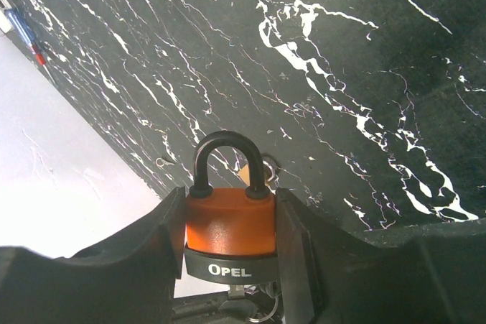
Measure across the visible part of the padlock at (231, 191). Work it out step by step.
Physical span ≈ 7.1 cm
Edge pixels: (231, 131), (231, 284)
Span in pixels = 284 - 131 = 153 px
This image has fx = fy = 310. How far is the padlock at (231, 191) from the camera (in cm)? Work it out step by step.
Distance from the camera = focal length × physical span / span in pixels = 310 × 7.1 / 153 = 14.4 cm
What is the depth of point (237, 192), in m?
0.149
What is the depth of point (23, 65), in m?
0.745
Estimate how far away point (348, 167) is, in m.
0.277
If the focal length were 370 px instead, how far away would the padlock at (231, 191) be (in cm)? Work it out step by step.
Distance from the camera = focal length × physical span / span in pixels = 370 × 7.1 / 153 = 17.2 cm
